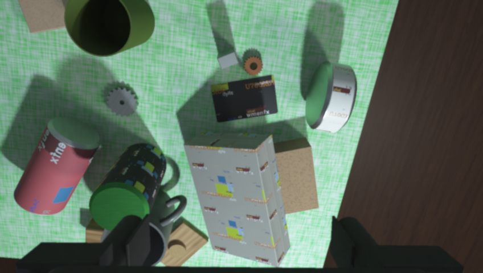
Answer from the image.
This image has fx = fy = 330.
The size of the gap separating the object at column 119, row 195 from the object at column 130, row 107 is 1.6 inches.
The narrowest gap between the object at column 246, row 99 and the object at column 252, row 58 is 0.2 inches.
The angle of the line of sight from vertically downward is 21 deg.
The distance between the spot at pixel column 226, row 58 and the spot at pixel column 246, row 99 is 3.3 inches.
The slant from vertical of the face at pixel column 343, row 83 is 54 deg.
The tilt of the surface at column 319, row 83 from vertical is 0 deg.
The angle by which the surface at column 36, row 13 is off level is 0 deg.
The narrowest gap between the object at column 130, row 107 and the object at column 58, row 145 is 1.4 inches.
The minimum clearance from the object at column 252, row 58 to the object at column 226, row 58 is 0.4 inches.
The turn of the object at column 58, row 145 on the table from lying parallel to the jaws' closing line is 57 deg.
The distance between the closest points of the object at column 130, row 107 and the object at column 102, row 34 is 2.1 inches.
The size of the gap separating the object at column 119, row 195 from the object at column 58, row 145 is 1.1 inches.
